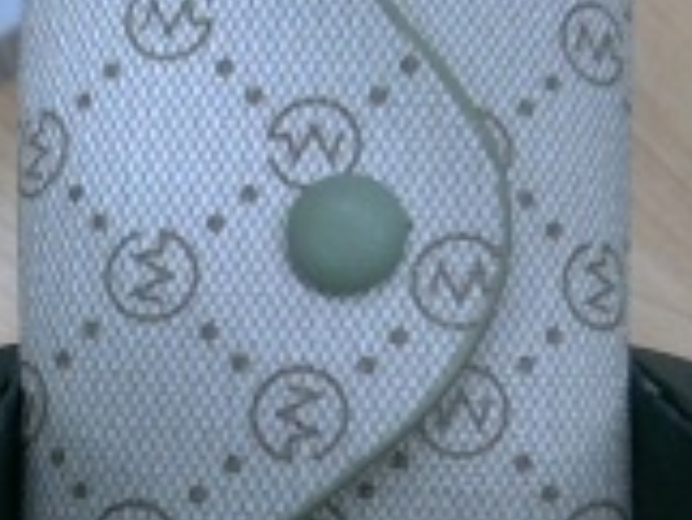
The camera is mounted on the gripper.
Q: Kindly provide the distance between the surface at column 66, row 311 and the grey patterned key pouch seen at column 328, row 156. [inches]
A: Straight line: 1.0 in.
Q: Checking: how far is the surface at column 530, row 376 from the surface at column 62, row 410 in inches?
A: That's roughly 1.5 in.
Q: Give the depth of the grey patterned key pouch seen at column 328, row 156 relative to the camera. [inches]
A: The grey patterned key pouch seen at column 328, row 156 sits about 3.0 in away.
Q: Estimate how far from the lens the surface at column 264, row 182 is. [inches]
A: Estimated at 2.9 in.
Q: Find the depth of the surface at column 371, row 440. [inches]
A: Somewhere near 2.8 in.
